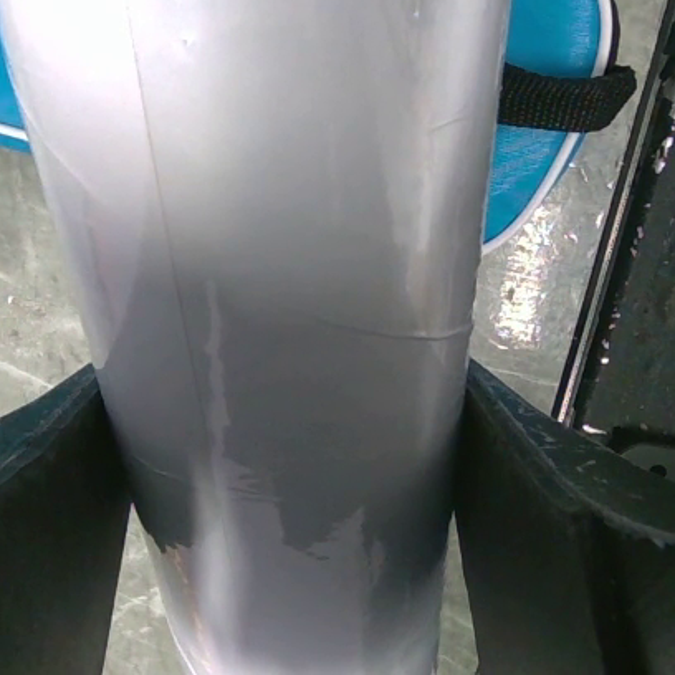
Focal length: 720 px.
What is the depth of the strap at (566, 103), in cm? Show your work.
Actual size: about 1.4 cm
Edges: (566, 131), (567, 78)
Size in pixels = sqrt((567 - 566)^2 + (131 - 78)^2) = 53 px
Distance = focal length * actual size / size in pixels = 720 * 1.4 / 53 = 19.0 cm
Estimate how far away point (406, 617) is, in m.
0.12
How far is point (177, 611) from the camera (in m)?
0.13
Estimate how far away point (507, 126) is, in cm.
19.6
